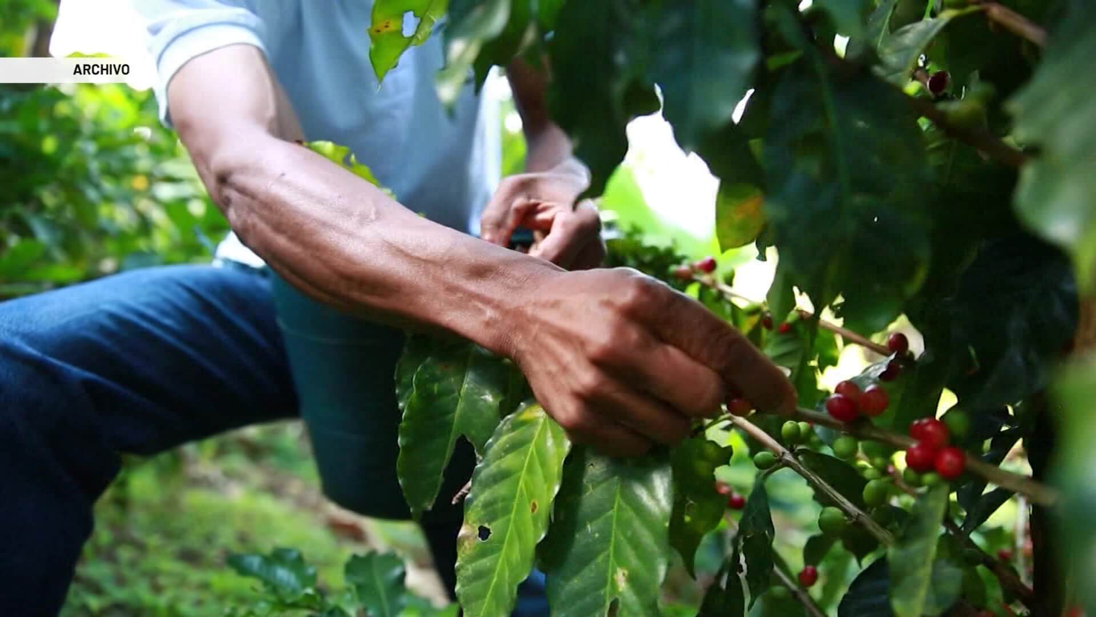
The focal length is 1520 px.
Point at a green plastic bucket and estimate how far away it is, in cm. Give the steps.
Location: (346, 400)
Edge pixels: (278, 277), (382, 516)
Size in pixels = sqrt((382 - 278)^2 + (516 - 277)^2) = 261 px
Real size ≈ 24.6 cm
Depth = focal length * real size / size in pixels = 1520 * 24.6 / 261 = 143.3 cm
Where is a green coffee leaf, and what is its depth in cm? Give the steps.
Location: (845, 189)
Edge pixels: (793, 15), (874, 329)
Size in pixels = sqrt((874 - 793)^2 + (329 - 15)^2) = 324 px
Real size ≈ 16.4 cm
Depth = focal length * real size / size in pixels = 1520 * 16.4 / 324 = 76.9 cm
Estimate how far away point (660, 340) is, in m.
0.880
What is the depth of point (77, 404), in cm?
130.4
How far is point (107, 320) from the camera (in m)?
1.380
